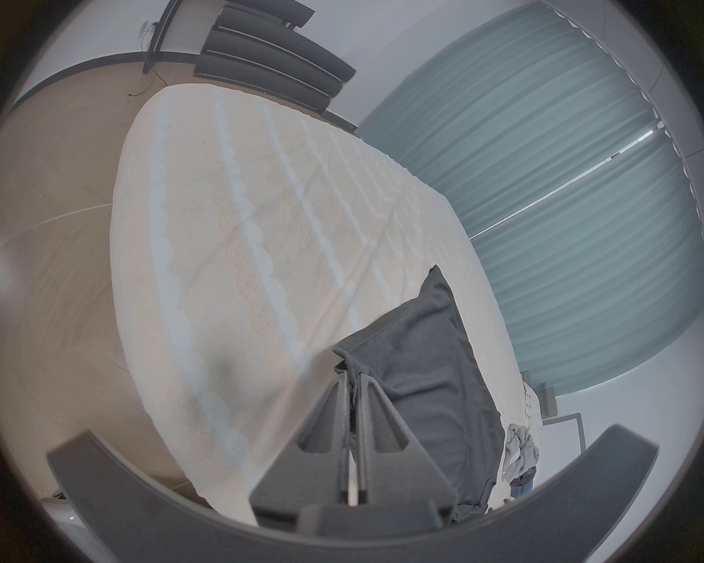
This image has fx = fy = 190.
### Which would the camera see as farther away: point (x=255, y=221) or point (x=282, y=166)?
point (x=282, y=166)

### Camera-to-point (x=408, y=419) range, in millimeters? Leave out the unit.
169

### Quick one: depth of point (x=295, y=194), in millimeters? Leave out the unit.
206

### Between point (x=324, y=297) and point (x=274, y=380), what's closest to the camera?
point (x=274, y=380)

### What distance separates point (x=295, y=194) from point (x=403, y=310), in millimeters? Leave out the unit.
197

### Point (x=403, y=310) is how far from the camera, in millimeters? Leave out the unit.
244

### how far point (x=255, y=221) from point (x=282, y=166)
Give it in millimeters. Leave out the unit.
102

